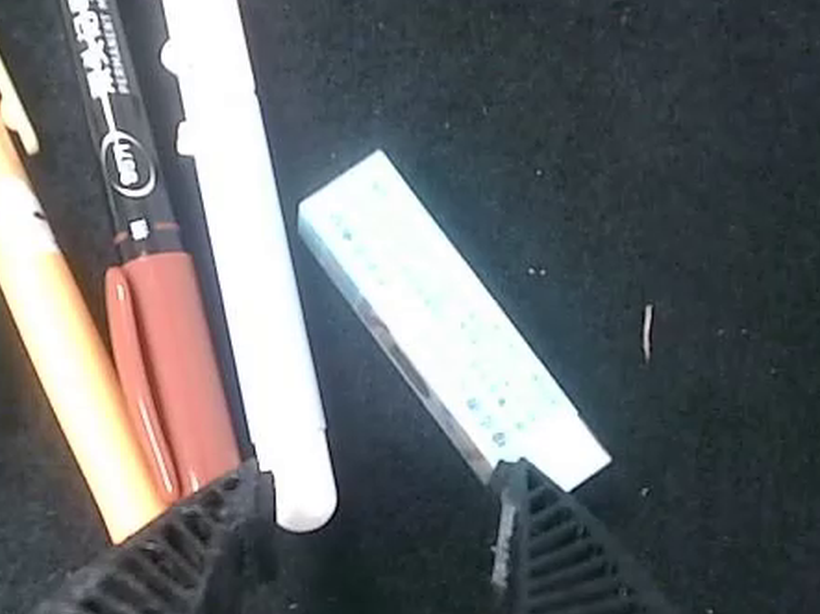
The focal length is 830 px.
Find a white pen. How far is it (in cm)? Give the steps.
Position in the image: (236, 221)
Endpoints: (210, 242), (284, 227)
Apparent span = √((284 - 210)² + (242 - 227)²) = 76 px
Real span ≈ 1.3 cm
Depth = focal length × real span / apparent span = 830 × 1.3 / 76 = 14.2 cm
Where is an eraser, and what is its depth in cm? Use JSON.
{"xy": [452, 322], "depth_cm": 14.3}
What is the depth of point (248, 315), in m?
0.14
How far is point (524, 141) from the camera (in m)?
0.16
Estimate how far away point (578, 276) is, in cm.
15.7
